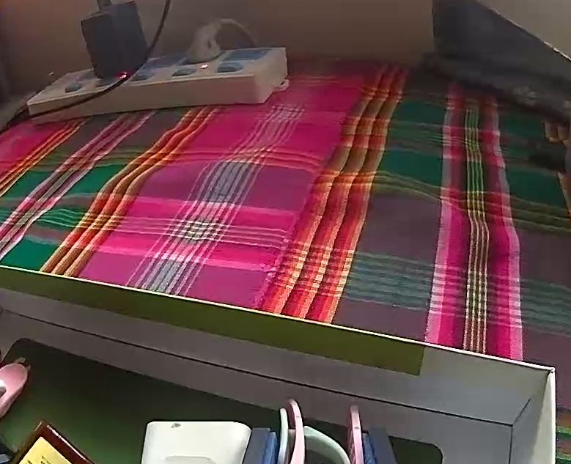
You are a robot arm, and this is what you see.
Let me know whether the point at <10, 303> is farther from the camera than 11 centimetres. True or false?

true

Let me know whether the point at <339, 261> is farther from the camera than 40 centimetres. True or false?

false

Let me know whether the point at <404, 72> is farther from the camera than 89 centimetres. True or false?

false

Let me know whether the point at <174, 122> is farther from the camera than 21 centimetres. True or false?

true

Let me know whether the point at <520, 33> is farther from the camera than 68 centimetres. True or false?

false

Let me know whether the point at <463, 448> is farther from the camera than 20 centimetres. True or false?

false

